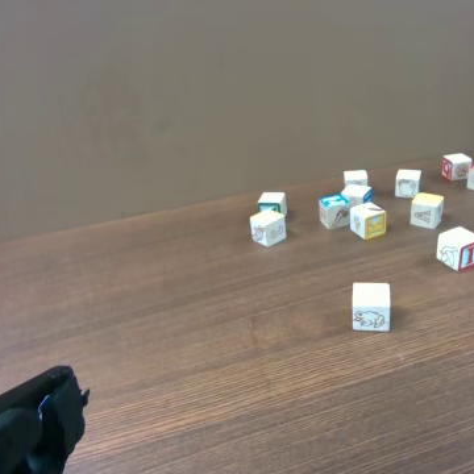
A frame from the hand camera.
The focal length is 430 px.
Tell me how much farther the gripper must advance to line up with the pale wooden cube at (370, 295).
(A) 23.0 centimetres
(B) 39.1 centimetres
A
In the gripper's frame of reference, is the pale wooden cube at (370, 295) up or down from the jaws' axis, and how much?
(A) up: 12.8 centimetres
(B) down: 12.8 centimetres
B
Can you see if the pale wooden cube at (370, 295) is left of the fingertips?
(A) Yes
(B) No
B
